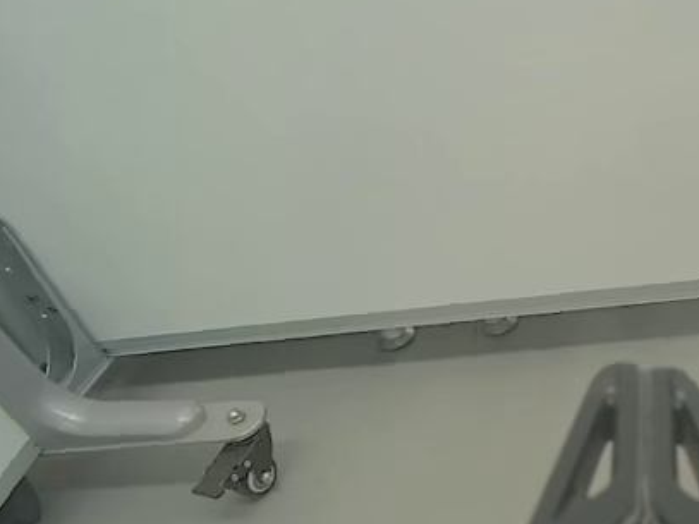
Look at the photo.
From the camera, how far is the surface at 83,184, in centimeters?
84.3 centimeters.
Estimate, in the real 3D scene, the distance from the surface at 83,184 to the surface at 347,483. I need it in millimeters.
350 millimeters.
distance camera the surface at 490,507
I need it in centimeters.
68.5 centimeters.
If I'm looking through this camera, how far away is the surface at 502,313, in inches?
31.0 inches.
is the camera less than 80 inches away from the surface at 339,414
Yep.
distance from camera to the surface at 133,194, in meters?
0.833 meters.
